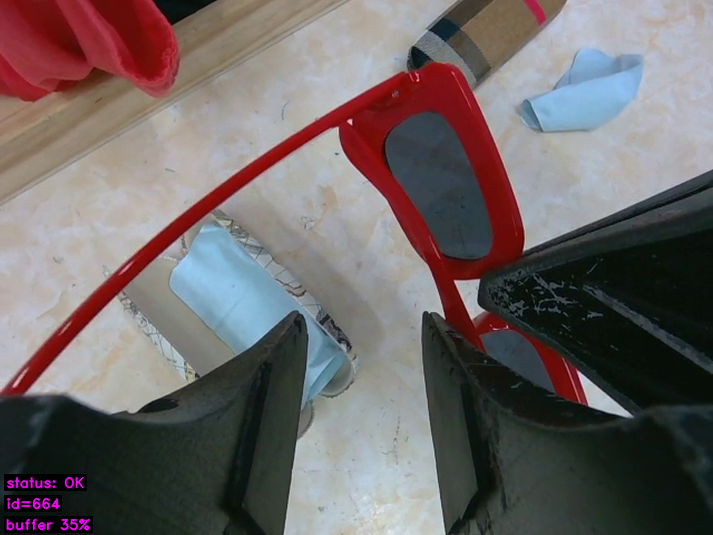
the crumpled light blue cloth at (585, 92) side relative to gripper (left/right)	Right
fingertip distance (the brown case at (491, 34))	29.5 cm
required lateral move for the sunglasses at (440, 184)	Right
